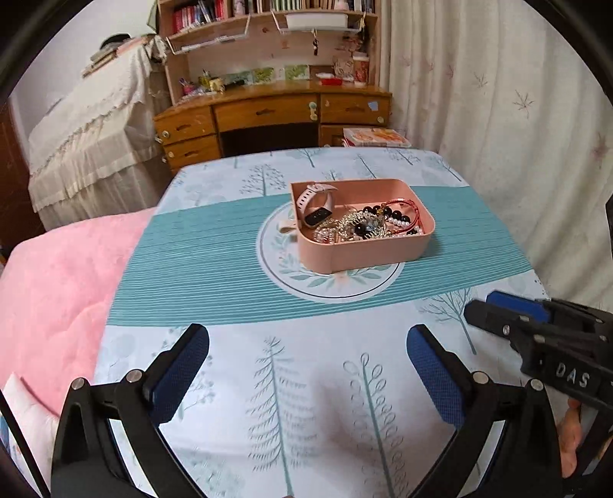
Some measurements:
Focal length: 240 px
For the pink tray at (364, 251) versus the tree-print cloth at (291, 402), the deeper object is the pink tray.
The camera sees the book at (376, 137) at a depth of 82 centimeters.
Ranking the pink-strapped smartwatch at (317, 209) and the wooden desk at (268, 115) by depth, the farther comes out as the wooden desk.
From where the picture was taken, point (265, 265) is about 29 centimeters away.
